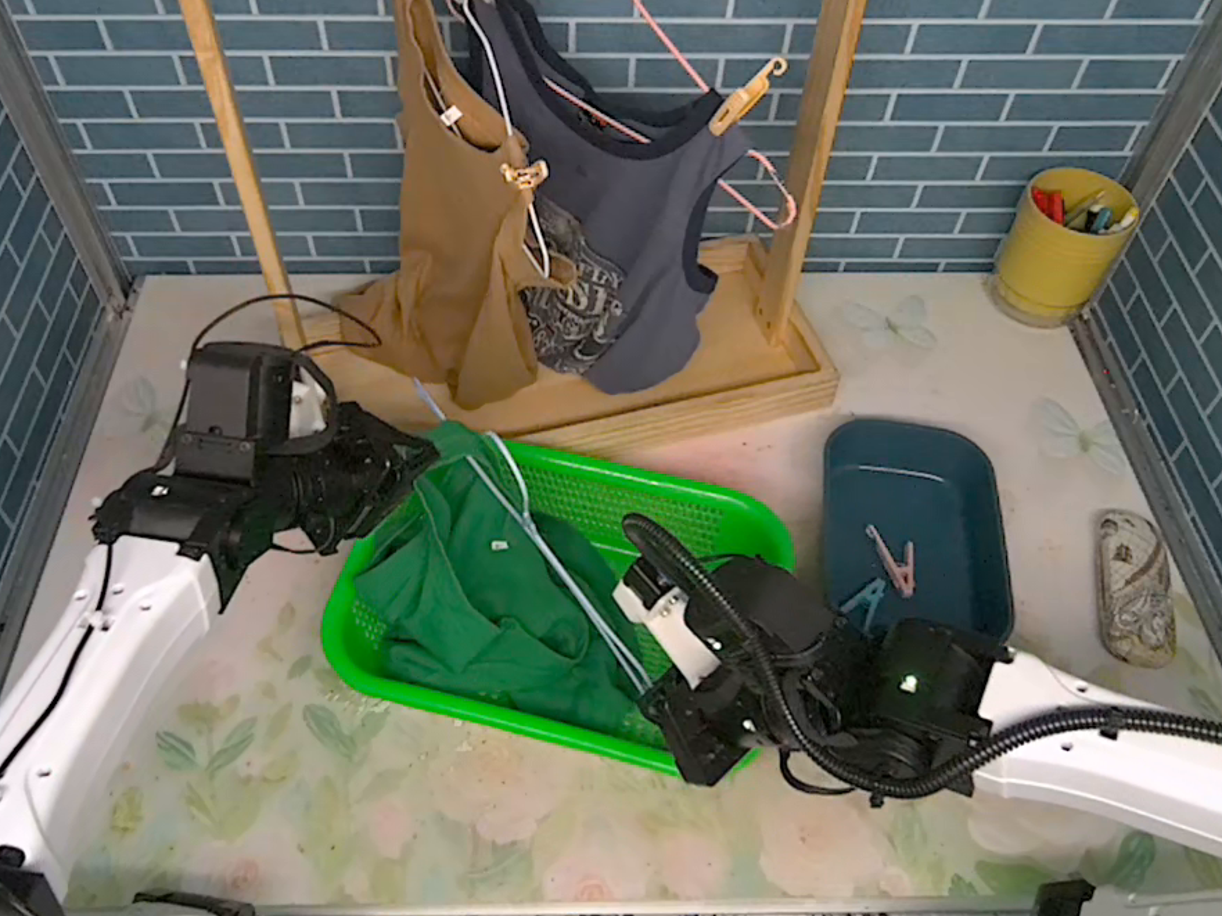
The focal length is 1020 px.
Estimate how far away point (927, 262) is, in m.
1.261
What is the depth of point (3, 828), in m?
0.420
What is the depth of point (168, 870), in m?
0.815
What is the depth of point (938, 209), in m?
1.195
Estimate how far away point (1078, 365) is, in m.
1.173
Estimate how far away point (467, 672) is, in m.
0.853
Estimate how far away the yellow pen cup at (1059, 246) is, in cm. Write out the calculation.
Physical span ≈ 18.3 cm
Edge pixels: (1021, 322), (1097, 171)
Span in pixels = √((1097 − 1021)² + (322 − 171)²) = 169 px
Depth = focal length × physical span / span in pixels = 1020 × 18.3 / 169 = 110.4 cm
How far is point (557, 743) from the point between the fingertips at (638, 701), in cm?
7.3
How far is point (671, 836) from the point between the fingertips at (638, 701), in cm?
15.2
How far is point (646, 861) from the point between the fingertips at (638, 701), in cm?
15.7
